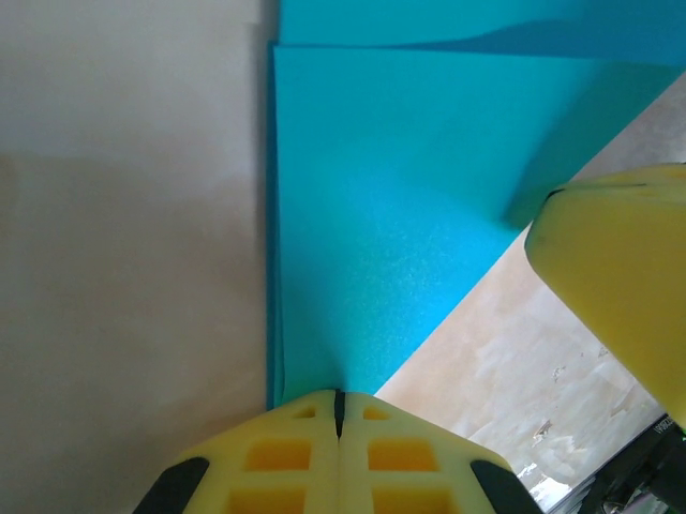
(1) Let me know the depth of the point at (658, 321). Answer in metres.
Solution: 0.063
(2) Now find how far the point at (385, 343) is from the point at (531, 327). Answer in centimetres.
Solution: 6.7
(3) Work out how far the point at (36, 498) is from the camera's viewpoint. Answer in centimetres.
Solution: 6.4
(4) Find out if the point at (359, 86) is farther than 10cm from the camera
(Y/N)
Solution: N
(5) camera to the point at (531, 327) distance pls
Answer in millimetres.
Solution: 135
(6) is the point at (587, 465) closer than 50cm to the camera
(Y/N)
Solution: Y
